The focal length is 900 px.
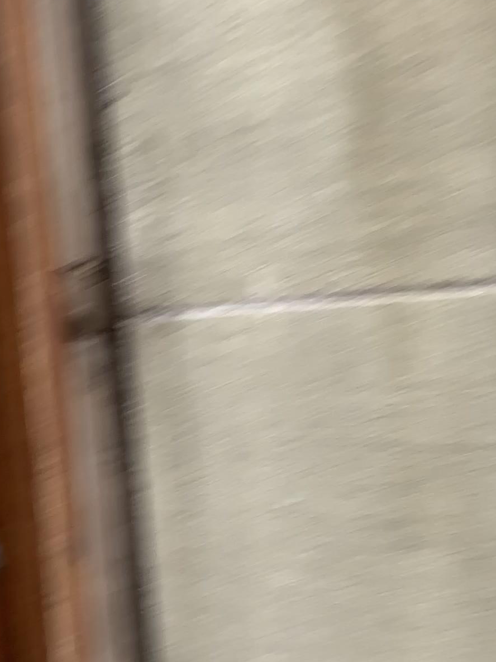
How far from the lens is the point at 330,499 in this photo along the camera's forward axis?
0.86 meters

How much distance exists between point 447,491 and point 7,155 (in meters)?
0.58

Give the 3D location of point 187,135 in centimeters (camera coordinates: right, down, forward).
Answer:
(-6, -20, 90)

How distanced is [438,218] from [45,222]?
45 cm

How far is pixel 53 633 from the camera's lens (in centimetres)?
99

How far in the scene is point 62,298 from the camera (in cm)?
101

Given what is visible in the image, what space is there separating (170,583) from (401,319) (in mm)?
381

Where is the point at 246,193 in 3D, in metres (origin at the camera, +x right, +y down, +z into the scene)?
(0.00, -0.13, 0.88)

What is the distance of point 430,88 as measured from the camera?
786mm

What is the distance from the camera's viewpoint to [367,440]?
837mm

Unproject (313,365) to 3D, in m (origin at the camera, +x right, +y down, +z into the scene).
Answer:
(0.06, 0.03, 0.86)

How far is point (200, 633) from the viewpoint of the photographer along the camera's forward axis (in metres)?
0.94

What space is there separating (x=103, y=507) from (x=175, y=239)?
1.09 feet

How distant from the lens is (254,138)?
87 cm

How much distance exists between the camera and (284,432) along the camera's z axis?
876 millimetres

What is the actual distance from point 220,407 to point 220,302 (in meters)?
0.11

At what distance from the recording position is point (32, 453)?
0.98 metres
